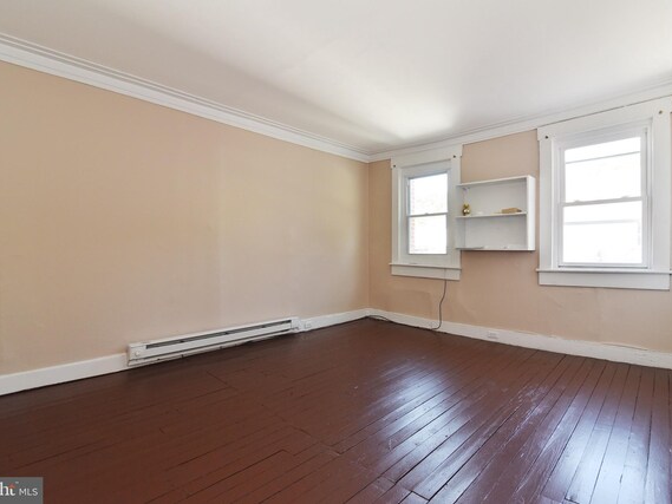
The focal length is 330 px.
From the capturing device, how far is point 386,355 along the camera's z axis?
3.51 metres

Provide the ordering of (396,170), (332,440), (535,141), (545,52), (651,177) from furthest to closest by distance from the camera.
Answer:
1. (396,170)
2. (535,141)
3. (651,177)
4. (545,52)
5. (332,440)

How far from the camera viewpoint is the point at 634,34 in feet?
7.64

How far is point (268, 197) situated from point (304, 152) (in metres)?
0.88

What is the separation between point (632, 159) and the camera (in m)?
3.28

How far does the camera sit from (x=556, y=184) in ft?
12.1

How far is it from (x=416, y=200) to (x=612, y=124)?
2.38m

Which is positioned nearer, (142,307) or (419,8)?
(419,8)

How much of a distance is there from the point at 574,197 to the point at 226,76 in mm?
3737

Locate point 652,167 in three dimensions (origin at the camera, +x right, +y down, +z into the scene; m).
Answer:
(2.97, -0.80, 3.12)

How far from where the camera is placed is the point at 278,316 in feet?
14.0

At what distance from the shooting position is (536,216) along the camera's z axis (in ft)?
12.5

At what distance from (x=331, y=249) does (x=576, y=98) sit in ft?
10.8

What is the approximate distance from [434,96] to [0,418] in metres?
4.24

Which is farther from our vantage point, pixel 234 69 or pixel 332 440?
pixel 234 69

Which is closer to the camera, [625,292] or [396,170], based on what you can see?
[625,292]

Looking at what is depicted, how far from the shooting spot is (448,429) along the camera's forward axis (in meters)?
2.08

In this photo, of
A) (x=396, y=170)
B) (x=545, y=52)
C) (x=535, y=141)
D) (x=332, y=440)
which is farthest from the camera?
(x=396, y=170)

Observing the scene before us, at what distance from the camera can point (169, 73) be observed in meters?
2.96

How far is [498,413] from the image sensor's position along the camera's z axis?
7.45 feet

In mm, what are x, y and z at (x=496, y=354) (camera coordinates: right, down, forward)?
(1716, 1098, 3563)

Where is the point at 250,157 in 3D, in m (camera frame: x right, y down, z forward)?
(-1.01, -1.12, 3.99)

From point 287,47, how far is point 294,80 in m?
0.50
